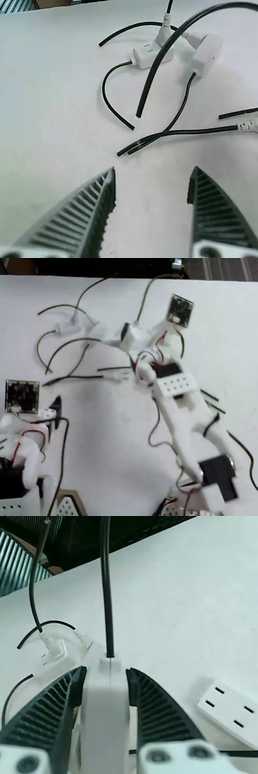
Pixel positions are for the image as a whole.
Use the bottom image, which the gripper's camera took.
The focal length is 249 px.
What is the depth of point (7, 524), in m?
0.524
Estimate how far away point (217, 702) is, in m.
0.186
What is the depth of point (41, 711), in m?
0.094
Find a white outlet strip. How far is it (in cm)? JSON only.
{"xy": [238, 711], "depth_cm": 17.9}
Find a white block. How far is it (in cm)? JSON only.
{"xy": [103, 713], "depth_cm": 11.5}
